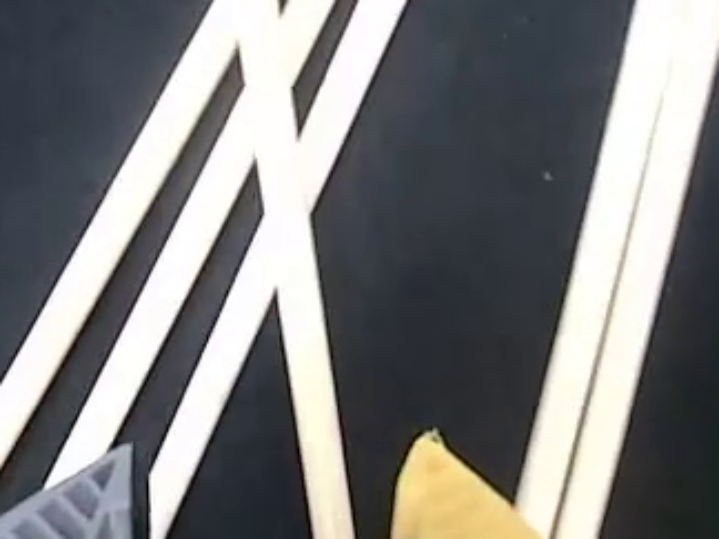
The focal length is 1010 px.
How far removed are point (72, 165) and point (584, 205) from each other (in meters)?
0.068

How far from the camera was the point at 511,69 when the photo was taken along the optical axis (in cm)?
13.6

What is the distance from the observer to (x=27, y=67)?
0.129 m

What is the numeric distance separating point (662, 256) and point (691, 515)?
0.037 metres

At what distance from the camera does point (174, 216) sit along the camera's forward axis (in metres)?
0.134

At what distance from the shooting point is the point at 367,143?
13.5 cm

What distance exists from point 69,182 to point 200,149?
1.8 cm

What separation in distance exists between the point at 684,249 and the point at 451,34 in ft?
0.138

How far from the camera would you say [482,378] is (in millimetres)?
141

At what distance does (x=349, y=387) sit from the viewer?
5.45 inches

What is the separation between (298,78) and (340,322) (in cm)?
3.3

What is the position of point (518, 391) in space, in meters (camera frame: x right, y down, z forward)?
(0.021, 0.017, 0.142)

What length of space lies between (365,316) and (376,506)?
0.089ft

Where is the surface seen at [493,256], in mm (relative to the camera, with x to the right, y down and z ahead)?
(18, -2, 139)

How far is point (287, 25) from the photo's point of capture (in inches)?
5.17

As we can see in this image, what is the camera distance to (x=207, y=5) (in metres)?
0.132

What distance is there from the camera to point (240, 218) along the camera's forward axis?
0.135 meters

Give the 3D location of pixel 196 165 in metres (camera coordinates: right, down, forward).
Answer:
(-0.022, -0.014, 0.133)
